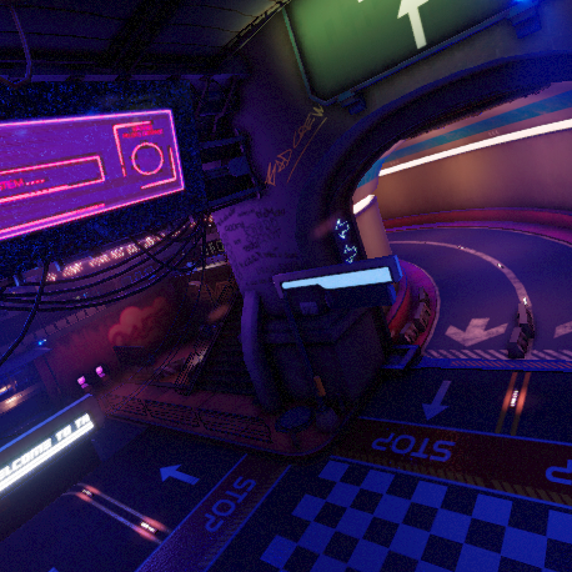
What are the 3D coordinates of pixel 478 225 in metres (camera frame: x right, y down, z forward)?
(20.44, -6.55, 43.67)

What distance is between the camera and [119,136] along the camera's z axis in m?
11.3

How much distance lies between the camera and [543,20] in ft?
34.4

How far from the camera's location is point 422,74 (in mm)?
12456

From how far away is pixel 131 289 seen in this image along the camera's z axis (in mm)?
36707

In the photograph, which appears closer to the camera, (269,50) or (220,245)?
(269,50)

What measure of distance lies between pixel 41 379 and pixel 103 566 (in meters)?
19.5

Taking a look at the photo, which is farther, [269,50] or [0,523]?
[269,50]

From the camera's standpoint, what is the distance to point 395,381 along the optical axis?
20.2 metres

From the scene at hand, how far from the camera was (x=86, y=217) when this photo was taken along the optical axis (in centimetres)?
1094

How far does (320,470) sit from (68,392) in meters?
23.9

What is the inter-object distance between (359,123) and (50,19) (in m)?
9.73

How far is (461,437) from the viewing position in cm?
1525

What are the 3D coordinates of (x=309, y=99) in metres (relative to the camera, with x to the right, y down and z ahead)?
(0.83, -7.00, 14.82)

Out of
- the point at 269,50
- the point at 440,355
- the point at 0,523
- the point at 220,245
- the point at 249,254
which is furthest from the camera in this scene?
the point at 220,245

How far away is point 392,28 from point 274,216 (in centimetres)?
841

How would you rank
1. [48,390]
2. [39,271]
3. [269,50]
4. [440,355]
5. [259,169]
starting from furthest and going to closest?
[39,271] > [48,390] > [440,355] > [259,169] > [269,50]

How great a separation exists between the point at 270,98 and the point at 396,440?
14.4 meters

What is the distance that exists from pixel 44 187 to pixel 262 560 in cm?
1280

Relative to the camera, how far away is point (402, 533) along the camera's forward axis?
12.3 metres

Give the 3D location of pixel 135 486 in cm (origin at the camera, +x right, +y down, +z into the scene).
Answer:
(-714, 942, 1874)

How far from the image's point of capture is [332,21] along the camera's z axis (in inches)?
500

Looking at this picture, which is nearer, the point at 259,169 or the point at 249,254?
the point at 259,169
